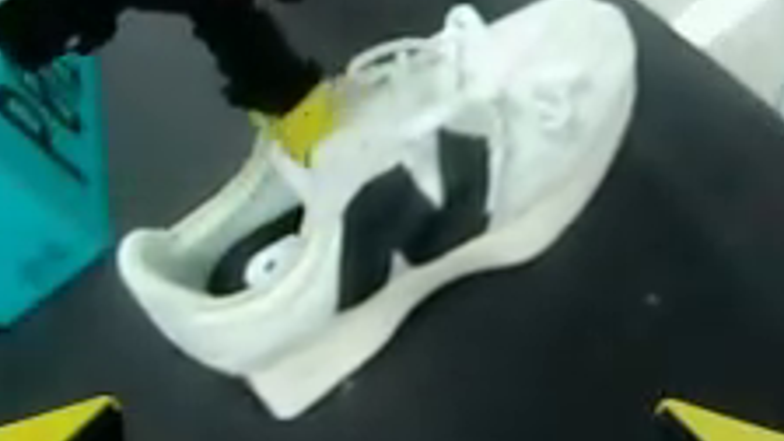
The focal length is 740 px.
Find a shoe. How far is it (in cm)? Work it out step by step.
Location: (477, 138)
Endpoints: (171, 341), (631, 34)
Size in pixels = √((631 − 171)² + (341 − 34)²) = 553 px
Real size ≈ 27.9 cm
Depth = focal length × real size / size in pixels = 740 × 27.9 / 553 = 37.3 cm
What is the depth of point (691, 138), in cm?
37.1
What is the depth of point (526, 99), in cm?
33.5
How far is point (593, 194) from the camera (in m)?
0.379
